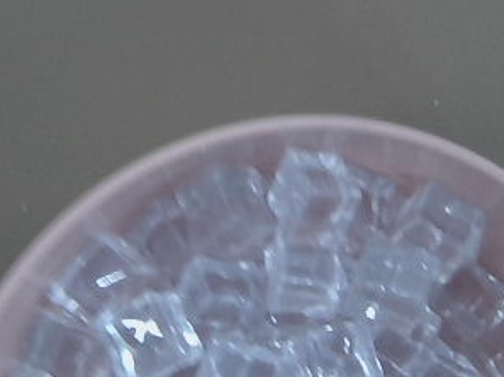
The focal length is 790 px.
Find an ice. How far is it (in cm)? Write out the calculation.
Position in the image: (148, 328)
Edges: (113, 351), (188, 324)
Span in the image = sqrt((188 - 113)^2 + (351 - 324)^2) = 80 px
True span ≈ 2.3 cm
Depth = focal length * true span / span in the image = 790 * 2.3 / 80 = 22.7 cm
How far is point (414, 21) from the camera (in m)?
0.328
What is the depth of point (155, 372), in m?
0.234
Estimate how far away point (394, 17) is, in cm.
32.8
